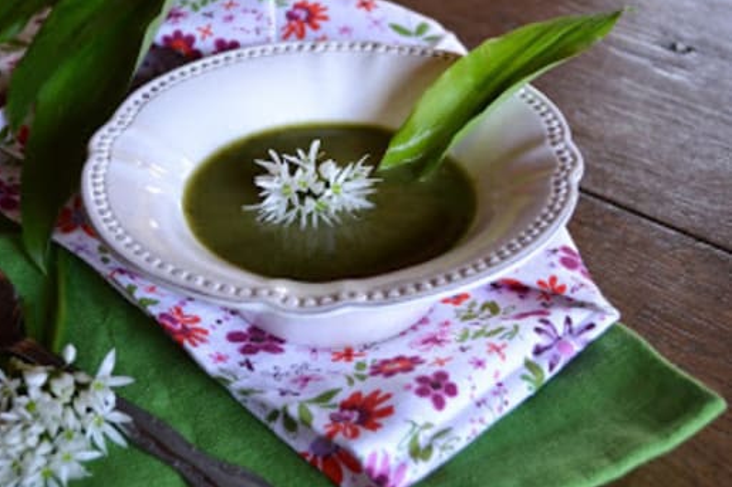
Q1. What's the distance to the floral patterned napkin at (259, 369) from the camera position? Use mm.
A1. It's roughly 812 mm from the lens.

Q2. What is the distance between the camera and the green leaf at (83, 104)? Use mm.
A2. About 940 mm.

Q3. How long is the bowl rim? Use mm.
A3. Around 200 mm, longest side.

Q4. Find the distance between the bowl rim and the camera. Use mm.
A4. 760 mm from the camera.

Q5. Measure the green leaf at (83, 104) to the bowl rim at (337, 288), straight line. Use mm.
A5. Just about 231 mm.

